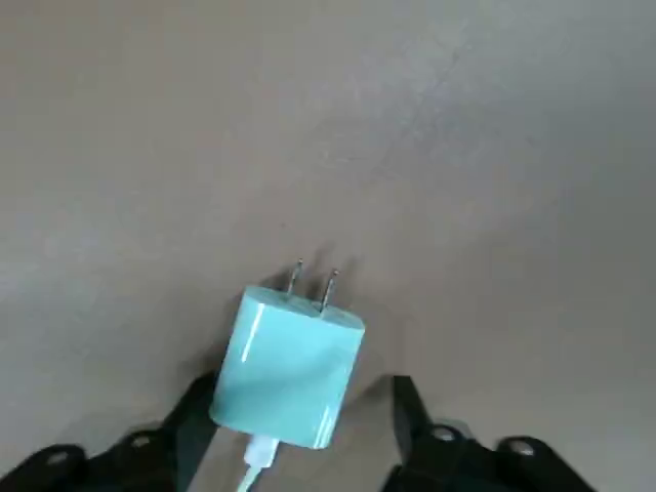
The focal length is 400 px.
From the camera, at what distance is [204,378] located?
0.14m

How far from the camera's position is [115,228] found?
0.15m

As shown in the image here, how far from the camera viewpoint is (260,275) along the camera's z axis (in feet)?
0.50

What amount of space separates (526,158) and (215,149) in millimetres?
120

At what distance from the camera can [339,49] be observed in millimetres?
146

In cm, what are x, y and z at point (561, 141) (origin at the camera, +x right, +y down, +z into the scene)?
(9.2, -4.2, 15.6)

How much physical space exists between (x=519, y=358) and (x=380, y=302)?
0.06m

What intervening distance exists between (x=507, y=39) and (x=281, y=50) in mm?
86

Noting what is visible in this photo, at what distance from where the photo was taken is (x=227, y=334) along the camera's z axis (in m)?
0.15

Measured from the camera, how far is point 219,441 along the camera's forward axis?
6.06 inches

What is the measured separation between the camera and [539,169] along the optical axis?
0.16 metres

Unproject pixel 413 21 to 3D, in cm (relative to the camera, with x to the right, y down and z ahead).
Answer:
(3.2, -8.5, 14.7)

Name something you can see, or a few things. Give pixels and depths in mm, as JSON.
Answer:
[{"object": "charger", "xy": [286, 369], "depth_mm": 128}, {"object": "prongs", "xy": [327, 291], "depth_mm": 140}]

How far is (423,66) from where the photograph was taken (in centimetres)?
14.9

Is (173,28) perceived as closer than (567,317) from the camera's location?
Yes

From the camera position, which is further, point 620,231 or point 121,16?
point 620,231

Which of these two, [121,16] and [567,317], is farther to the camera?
[567,317]

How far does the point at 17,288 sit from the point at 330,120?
13.1 cm
